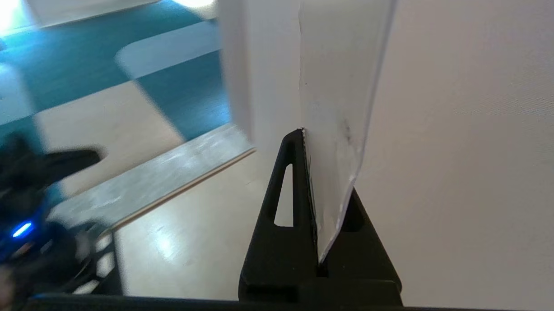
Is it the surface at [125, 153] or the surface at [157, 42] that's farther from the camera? the surface at [157, 42]
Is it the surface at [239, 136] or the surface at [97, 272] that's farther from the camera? the surface at [239, 136]
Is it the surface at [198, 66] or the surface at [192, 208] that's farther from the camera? the surface at [198, 66]
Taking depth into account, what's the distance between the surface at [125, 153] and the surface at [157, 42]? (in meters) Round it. ~1.0 meters
